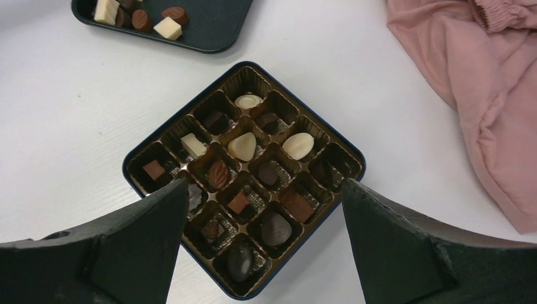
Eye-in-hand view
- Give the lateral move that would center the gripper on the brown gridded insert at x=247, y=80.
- left: 0.022 meters
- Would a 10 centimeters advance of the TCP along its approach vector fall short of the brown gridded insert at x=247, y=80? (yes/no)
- yes
